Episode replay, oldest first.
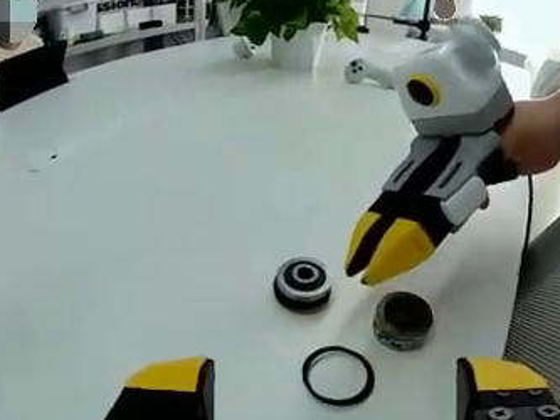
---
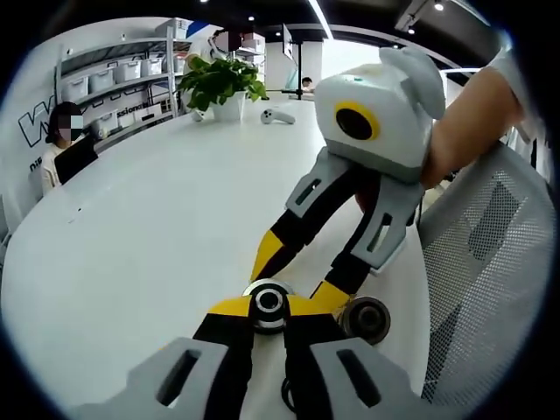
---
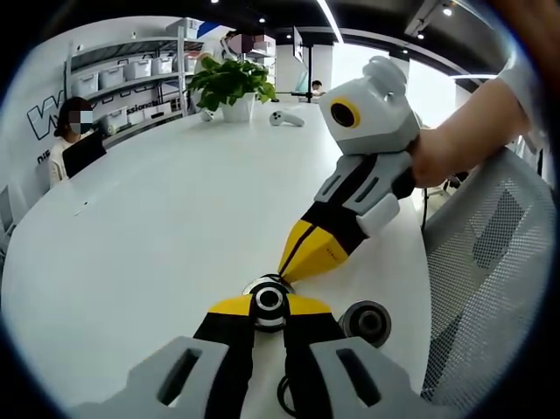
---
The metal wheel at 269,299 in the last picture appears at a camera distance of 12 cm.
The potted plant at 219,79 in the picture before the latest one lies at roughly 54 cm from the camera.
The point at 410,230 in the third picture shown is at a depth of 21 cm.
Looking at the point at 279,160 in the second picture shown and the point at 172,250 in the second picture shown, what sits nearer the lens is the point at 172,250 in the second picture shown.
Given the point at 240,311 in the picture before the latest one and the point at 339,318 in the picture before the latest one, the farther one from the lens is the point at 339,318 in the picture before the latest one.
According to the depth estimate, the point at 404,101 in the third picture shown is 10 cm from the camera.
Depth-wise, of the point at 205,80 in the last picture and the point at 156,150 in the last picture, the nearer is the point at 156,150 in the last picture.
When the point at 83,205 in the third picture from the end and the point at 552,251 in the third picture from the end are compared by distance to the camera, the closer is the point at 552,251 in the third picture from the end.
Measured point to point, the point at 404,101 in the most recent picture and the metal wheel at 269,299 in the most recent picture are 18 cm apart.
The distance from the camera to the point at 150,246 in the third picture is 18 cm.
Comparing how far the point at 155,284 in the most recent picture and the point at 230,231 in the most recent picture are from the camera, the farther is the point at 230,231 in the most recent picture.
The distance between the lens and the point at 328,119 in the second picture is 10 cm.
